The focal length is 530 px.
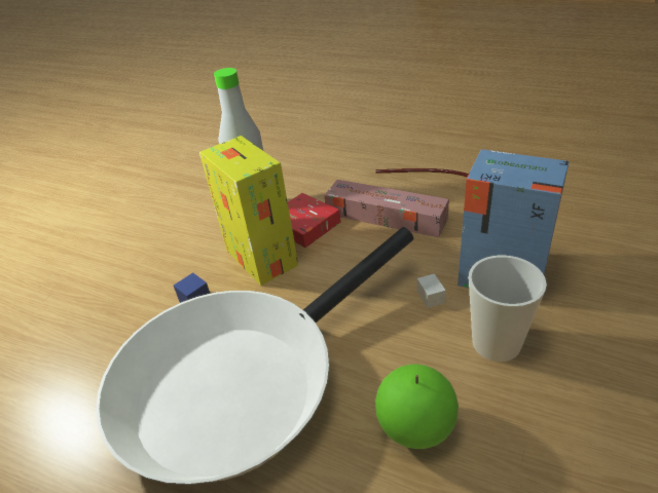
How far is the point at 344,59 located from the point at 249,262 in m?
0.808

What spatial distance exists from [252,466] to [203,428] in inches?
4.04

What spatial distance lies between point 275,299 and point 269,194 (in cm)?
12.8

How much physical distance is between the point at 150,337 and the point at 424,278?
33.5cm

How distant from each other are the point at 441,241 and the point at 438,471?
0.340 m

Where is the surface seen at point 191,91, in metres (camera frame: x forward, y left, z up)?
(1.262, 0.325, 0.367)

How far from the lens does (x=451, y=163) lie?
90.8 cm

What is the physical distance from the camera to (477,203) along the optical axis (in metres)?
0.592

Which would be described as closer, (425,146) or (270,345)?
(270,345)

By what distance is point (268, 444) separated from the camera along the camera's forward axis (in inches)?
20.83

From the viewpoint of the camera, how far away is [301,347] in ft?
1.991

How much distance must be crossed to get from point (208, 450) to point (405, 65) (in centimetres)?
101.8

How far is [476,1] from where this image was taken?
1.601m

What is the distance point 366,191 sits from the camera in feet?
2.625

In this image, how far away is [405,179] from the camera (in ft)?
2.902

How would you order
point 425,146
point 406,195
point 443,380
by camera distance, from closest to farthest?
point 443,380 → point 406,195 → point 425,146

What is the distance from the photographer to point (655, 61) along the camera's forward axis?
115.3 cm

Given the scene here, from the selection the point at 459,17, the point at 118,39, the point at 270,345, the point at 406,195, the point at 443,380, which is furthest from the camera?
the point at 118,39

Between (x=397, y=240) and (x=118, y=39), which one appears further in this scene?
(x=118, y=39)

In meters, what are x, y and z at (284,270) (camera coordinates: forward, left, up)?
(0.727, 0.061, -0.033)

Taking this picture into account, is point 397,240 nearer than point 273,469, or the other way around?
point 273,469

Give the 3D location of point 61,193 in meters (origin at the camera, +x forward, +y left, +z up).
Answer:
(0.953, 0.479, 0.095)

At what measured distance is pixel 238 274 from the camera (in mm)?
737
